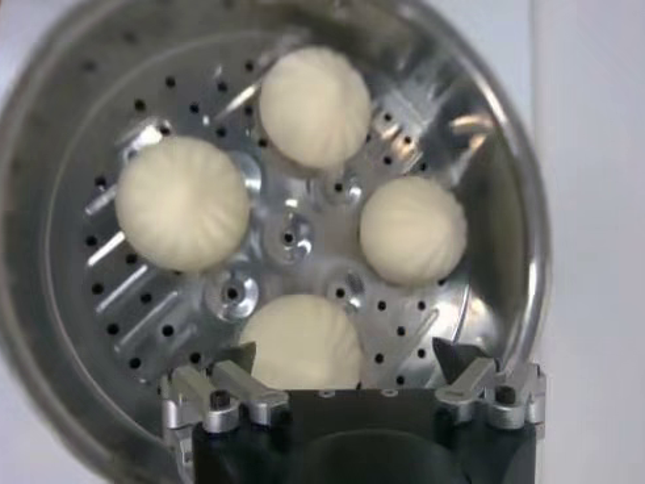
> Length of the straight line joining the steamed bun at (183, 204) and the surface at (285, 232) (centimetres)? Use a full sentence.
The 3D distance between the steamed bun at (183, 204) and the surface at (285, 232) comes to 7.5 centimetres.
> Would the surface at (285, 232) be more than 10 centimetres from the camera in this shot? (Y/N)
Y
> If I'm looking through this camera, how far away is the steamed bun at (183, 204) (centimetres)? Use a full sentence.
Looking through the camera, the steamed bun at (183, 204) is about 23.5 centimetres away.
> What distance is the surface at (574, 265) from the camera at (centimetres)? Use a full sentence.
From the viewpoint of this photo, the surface at (574, 265) is 53.0 centimetres away.
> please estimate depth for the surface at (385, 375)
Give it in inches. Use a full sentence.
The surface at (385, 375) appears at a camera distance of 11.4 inches.
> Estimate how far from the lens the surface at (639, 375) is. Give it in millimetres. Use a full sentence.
The surface at (639, 375) appears at a camera distance of 531 millimetres.
